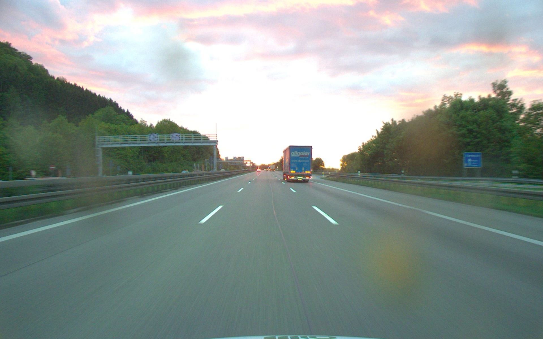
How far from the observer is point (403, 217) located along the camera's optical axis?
14.7m

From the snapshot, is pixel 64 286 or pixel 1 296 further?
pixel 64 286

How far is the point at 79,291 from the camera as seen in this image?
18.7 ft

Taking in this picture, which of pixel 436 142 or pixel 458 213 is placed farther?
pixel 436 142

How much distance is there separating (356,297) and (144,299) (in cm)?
254

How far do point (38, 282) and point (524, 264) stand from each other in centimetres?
733

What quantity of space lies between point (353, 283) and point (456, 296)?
128 centimetres

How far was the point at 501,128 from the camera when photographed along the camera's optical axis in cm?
6055

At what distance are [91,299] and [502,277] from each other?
5.57 m

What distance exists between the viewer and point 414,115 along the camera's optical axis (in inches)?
2859

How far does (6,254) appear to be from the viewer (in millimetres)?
8096

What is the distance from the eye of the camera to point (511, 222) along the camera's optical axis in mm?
13495

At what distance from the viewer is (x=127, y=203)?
20.0 m

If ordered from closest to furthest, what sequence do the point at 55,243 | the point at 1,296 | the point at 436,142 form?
1. the point at 1,296
2. the point at 55,243
3. the point at 436,142

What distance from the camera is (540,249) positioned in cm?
889

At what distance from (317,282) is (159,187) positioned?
2657 cm

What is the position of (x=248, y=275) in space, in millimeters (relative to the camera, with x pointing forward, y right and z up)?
(6566, -398, -1492)

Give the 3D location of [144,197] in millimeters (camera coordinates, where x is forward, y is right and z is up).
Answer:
(24457, -7054, -1583)

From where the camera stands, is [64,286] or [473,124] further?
[473,124]

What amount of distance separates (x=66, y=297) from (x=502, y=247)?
25.9 ft

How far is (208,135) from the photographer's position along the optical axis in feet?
254

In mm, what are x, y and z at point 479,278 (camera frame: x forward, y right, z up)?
(6453, 2882, -1511)

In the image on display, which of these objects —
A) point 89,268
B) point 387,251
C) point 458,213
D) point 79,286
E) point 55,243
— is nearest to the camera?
point 79,286
